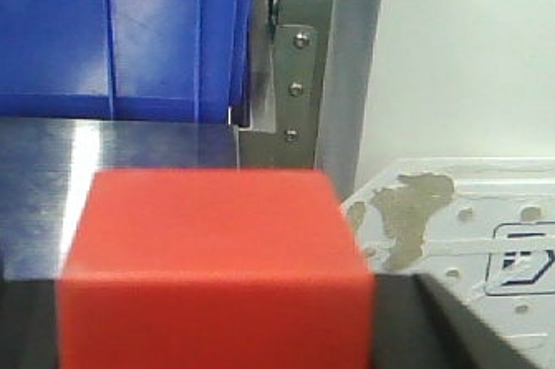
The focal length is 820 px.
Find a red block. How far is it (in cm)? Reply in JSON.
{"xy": [216, 293], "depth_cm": 8.8}
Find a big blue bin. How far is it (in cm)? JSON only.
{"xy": [101, 5], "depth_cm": 56.3}
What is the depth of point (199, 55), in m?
0.585
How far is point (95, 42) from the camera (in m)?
0.583
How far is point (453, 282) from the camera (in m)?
0.918
